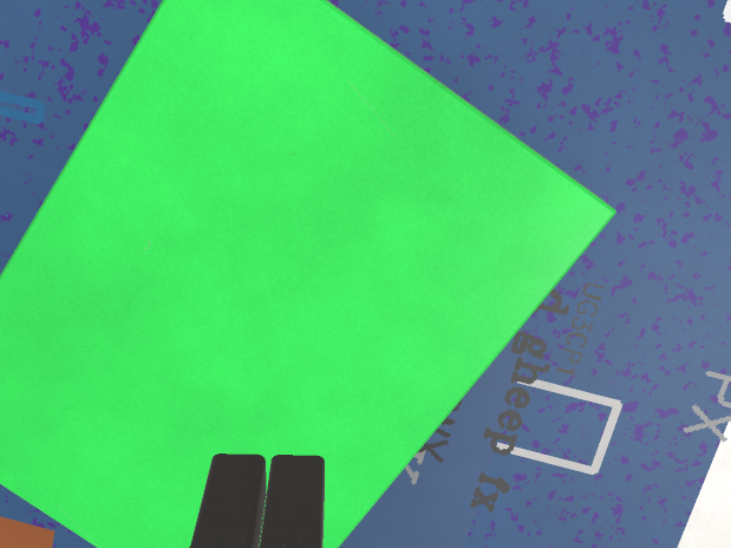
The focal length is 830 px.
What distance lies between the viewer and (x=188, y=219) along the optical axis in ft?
0.702

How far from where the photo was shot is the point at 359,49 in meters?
0.201

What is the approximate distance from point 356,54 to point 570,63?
61 millimetres

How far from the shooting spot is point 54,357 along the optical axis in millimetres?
226

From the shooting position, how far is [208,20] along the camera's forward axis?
201 millimetres

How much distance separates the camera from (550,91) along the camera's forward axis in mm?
225

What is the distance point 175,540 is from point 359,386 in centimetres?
7.3

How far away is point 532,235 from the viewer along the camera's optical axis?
0.210 metres

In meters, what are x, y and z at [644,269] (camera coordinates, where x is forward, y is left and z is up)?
(0.236, -0.078, 0.001)

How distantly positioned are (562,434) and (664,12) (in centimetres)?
12.1

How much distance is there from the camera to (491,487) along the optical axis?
0.841 ft

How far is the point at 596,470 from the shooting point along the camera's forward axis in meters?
0.253

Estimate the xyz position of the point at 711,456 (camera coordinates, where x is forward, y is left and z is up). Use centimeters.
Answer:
(25.0, -10.2, -5.4)

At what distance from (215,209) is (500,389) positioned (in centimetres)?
10.0
